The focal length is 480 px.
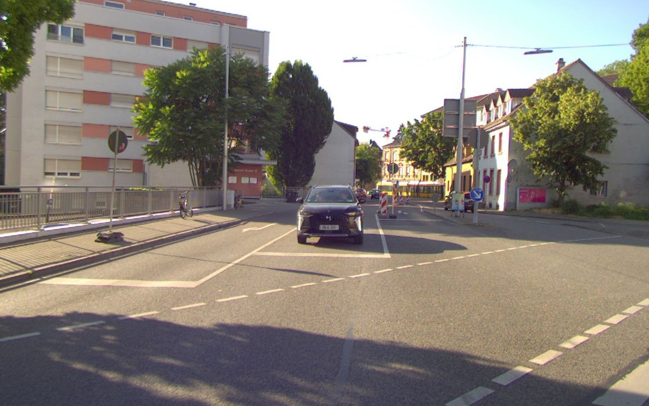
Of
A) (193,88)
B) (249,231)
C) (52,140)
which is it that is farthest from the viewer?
(52,140)

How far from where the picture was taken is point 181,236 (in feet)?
48.9

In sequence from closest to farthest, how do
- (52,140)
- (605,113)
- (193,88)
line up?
(193,88) → (605,113) → (52,140)

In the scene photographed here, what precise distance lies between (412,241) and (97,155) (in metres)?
34.3

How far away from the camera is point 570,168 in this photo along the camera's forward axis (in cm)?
3727

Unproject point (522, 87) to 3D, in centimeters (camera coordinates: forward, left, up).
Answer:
(4183, -1641, 935)

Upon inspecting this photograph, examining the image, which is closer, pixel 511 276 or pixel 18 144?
pixel 511 276

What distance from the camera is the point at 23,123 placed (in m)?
36.8

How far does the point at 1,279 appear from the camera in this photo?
24.5 feet

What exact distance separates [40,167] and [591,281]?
40.5 meters

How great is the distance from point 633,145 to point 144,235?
3876 centimetres

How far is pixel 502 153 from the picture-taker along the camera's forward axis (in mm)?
42717

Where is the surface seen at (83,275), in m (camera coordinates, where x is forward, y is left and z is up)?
(8.26, 4.31, -1.26)

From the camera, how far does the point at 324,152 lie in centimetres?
6550

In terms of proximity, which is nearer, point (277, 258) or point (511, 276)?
point (511, 276)

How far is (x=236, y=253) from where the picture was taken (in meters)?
11.2

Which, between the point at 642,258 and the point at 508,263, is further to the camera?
the point at 642,258

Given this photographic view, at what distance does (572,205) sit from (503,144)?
9.06m

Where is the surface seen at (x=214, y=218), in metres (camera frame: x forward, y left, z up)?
(21.10, 4.94, -0.66)

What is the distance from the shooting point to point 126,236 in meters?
13.2

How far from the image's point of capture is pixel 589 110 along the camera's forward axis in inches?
1254

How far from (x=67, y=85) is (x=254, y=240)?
1290 inches

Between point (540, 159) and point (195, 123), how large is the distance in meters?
25.2
